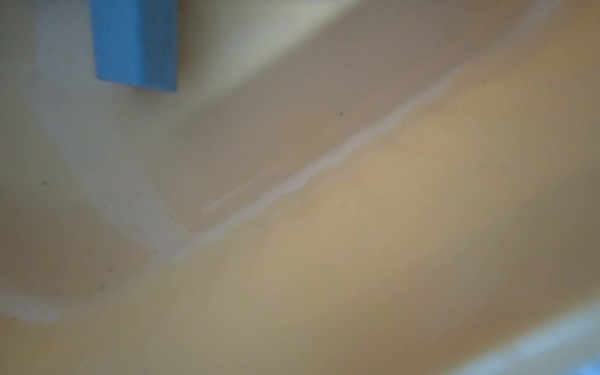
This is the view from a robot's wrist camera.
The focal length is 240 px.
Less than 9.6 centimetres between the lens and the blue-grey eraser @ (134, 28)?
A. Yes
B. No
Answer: A.
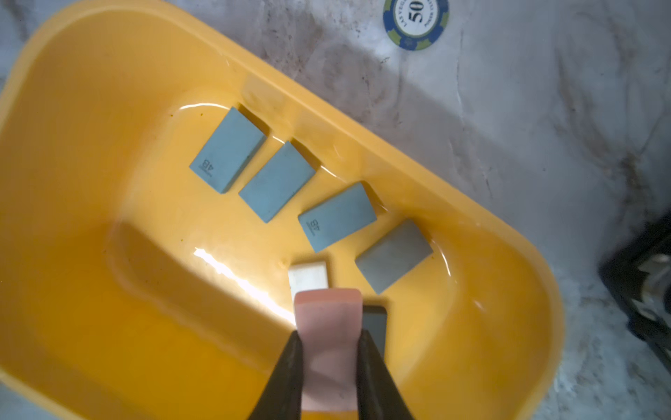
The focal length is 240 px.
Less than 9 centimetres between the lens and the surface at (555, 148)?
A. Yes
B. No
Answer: B.
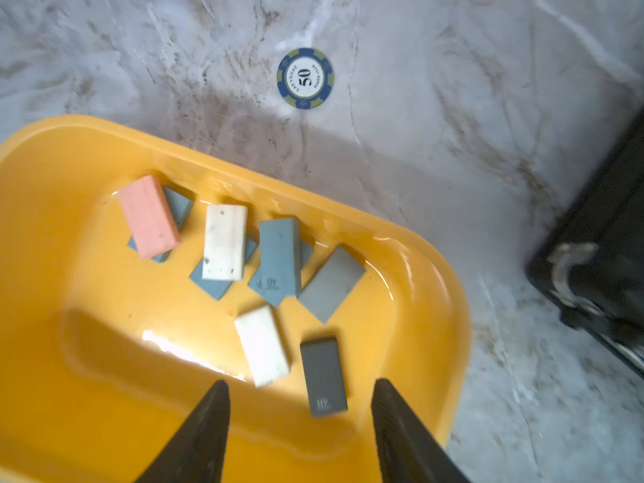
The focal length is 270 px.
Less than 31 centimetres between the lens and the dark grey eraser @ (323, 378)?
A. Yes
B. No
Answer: A.
